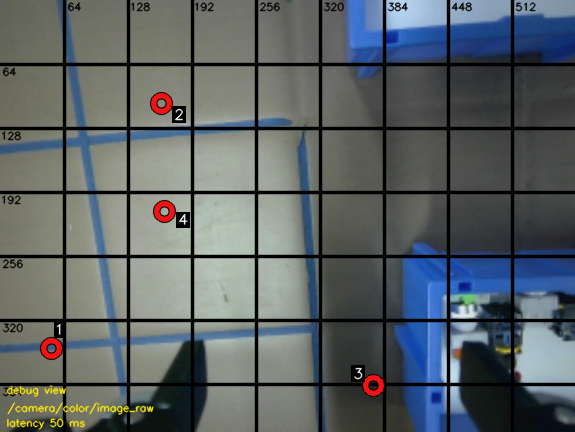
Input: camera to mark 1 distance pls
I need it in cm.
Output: around 50.3 centimetres
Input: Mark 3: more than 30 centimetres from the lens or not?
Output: yes
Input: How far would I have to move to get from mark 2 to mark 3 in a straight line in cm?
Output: around 40.4 centimetres
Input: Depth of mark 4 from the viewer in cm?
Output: around 47.0 centimetres
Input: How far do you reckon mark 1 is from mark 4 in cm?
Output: around 22.5 centimetres
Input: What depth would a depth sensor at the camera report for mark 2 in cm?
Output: around 45.0 centimetres
